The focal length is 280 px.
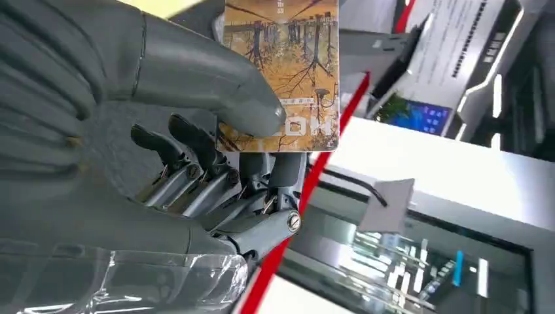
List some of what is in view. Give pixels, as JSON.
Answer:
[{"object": "card", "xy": [287, 59]}]

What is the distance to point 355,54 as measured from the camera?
1.348 m

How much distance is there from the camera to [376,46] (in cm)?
133.2

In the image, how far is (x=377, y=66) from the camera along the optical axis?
1351 millimetres

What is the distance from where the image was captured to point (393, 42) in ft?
4.300
